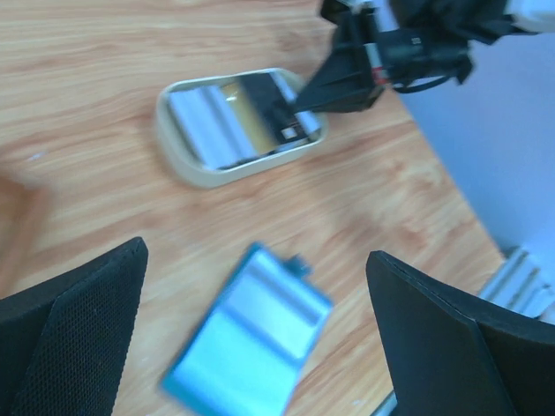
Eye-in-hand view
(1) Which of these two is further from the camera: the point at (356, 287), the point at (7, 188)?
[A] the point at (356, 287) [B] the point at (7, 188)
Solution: [A] the point at (356, 287)
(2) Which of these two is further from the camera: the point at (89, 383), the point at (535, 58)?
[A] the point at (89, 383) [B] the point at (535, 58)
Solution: [B] the point at (535, 58)
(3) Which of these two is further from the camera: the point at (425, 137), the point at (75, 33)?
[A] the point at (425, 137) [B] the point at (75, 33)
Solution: [A] the point at (425, 137)
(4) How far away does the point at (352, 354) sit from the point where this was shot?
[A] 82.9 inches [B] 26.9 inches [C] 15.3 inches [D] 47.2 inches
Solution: [C] 15.3 inches
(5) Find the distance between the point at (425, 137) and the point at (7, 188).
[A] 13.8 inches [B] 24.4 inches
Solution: [B] 24.4 inches
